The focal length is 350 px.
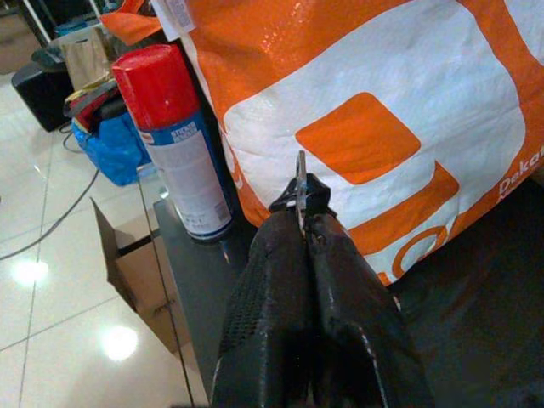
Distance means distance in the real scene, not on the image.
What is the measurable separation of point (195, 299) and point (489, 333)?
10.57 inches

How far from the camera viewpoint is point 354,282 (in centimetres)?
6.4

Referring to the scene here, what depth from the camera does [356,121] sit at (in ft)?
0.708

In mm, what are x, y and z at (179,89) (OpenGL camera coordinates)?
(-81, 99, -296)

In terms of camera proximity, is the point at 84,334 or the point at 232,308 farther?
the point at 84,334

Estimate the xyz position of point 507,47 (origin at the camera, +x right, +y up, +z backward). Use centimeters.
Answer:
(14.8, 10.1, -21.8)

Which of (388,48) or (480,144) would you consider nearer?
(388,48)

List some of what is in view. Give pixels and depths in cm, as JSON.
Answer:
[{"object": "keys", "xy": [300, 180], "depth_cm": 10.0}, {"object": "red-capped spray can", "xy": [176, 144], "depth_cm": 32.1}]

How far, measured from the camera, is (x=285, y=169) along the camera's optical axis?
0.238 m

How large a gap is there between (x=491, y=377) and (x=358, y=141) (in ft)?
0.682

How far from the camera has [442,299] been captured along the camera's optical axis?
0.307 metres

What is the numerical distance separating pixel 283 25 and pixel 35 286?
1138 millimetres

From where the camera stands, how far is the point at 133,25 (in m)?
0.321

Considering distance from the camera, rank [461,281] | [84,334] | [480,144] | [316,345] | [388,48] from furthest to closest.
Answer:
1. [84,334]
2. [461,281]
3. [480,144]
4. [388,48]
5. [316,345]

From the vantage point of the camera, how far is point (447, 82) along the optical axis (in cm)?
21.7

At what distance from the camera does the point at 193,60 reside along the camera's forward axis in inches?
9.33

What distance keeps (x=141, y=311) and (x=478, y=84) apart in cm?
77.4

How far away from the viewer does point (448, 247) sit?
1.105 ft
